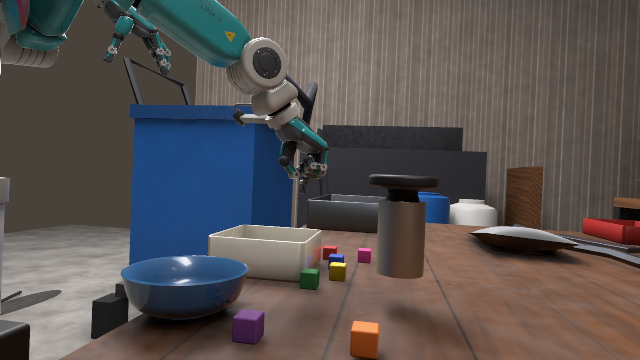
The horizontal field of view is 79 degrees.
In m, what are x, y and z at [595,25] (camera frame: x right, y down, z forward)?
(3.660, -2.052, 5.143)

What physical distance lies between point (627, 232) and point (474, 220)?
3077mm

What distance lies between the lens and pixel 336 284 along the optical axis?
51.8 centimetres

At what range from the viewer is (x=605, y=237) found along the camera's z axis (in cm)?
109.0

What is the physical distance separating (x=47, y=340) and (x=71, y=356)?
2472 millimetres

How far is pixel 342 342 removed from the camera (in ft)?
1.101

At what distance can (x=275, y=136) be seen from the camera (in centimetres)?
261.1

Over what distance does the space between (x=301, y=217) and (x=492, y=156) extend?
111.26 inches

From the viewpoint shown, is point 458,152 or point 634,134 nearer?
point 458,152

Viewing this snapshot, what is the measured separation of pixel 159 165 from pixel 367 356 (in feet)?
7.362

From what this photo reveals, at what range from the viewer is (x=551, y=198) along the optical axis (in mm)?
5233

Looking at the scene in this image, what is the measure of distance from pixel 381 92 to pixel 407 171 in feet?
5.601

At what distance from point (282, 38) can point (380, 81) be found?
1634 mm

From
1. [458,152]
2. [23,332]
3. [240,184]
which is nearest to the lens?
[23,332]

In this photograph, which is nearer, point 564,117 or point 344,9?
point 564,117

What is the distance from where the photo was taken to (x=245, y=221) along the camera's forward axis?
2214 millimetres

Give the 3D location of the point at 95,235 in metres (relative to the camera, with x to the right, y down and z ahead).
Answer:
(-3.294, 0.814, 5.681)

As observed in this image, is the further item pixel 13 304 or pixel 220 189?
pixel 13 304

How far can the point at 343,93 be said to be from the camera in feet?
18.748

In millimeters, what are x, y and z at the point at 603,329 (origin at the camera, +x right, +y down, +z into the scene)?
(288, 152, 394)

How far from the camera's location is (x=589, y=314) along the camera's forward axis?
1.439 ft

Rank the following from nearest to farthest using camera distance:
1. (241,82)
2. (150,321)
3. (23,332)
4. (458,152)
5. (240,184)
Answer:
(23,332), (150,321), (241,82), (240,184), (458,152)

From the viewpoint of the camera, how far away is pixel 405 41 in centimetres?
556.3
